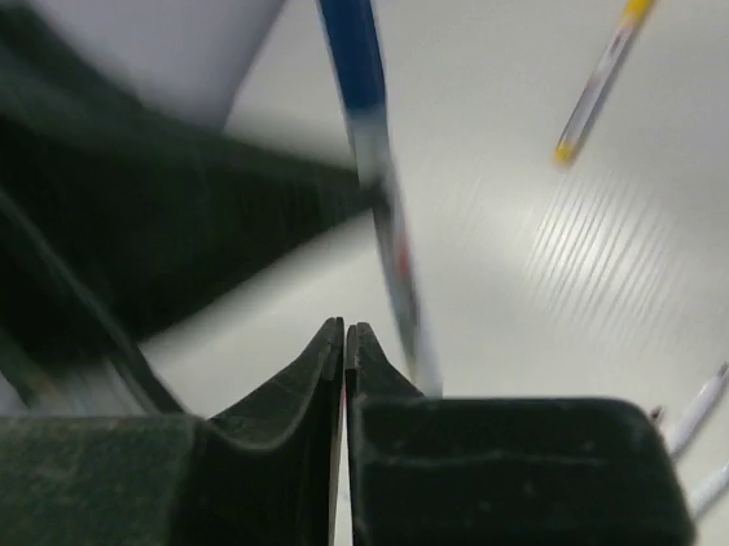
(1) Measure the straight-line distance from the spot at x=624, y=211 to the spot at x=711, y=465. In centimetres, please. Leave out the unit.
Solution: 13.7
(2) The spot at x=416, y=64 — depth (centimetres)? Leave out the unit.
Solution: 44.9
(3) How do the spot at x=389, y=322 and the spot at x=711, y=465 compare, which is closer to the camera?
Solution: spot at x=711, y=465
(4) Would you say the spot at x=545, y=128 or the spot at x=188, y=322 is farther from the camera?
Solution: spot at x=545, y=128
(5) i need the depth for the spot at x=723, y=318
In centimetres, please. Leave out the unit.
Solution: 23.9
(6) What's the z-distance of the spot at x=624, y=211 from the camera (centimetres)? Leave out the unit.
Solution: 28.7
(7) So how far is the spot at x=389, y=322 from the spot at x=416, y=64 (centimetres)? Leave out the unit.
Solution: 23.8
